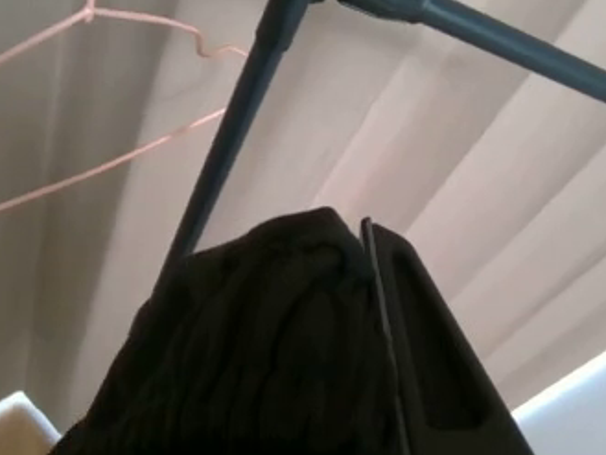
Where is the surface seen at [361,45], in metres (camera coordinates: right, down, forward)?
(0.066, -0.203, 0.675)

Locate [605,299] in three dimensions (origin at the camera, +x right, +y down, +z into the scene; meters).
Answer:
(0.569, 0.136, 1.101)

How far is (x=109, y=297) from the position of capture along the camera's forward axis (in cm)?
99.9

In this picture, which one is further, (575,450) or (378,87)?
(575,450)

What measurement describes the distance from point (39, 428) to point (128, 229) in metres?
0.611

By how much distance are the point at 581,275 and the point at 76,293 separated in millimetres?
872

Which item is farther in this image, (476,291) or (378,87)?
(476,291)

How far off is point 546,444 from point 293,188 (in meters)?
0.883

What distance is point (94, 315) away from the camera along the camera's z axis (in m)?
1.028

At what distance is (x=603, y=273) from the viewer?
103.6 cm

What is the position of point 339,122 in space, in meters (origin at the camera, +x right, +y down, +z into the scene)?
(0.046, -0.131, 0.753)

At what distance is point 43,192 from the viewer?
80.6 centimetres

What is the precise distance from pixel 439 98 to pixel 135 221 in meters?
0.465

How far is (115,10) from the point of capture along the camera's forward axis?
60.8cm

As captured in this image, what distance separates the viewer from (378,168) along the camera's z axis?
809 millimetres

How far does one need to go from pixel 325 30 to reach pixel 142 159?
0.950ft

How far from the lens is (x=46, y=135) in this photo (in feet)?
2.398

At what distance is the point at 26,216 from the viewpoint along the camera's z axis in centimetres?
83.9

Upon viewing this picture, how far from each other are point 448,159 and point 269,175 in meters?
0.245

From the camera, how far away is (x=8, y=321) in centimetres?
102.2
